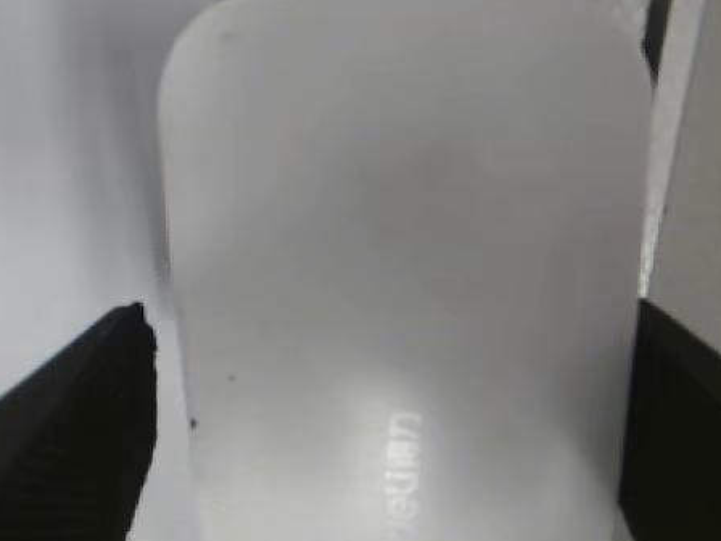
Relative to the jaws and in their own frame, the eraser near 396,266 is 0cm to the right, 2cm up and 1cm back.
